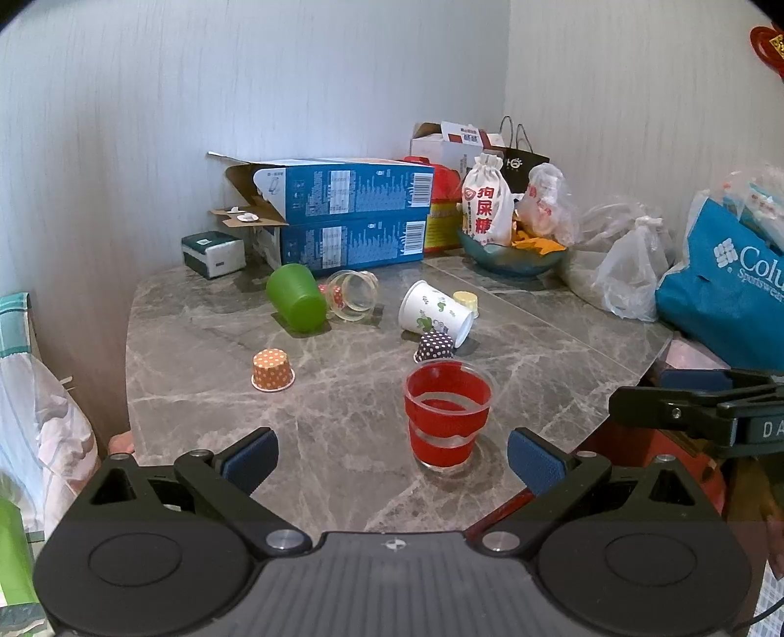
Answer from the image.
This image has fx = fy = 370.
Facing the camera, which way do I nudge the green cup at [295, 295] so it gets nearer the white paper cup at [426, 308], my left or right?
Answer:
left
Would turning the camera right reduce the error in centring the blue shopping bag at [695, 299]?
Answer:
yes
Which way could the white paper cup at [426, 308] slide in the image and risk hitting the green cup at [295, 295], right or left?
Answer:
left
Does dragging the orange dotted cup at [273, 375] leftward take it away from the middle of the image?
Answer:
yes
